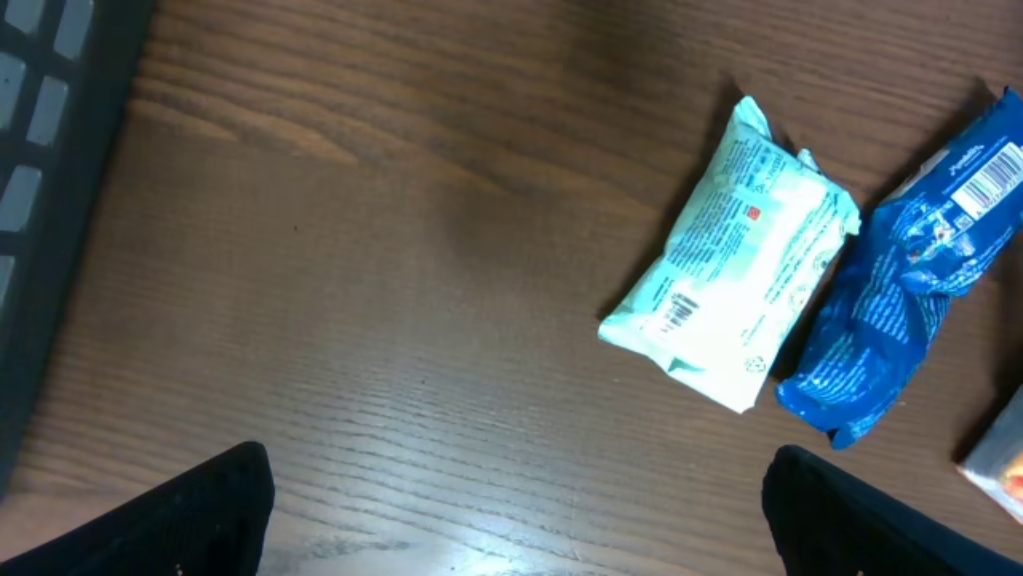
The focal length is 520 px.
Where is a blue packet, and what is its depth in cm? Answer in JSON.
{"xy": [943, 226], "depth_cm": 24.3}
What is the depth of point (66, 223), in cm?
23.1
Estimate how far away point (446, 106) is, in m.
0.262
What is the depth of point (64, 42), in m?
0.201
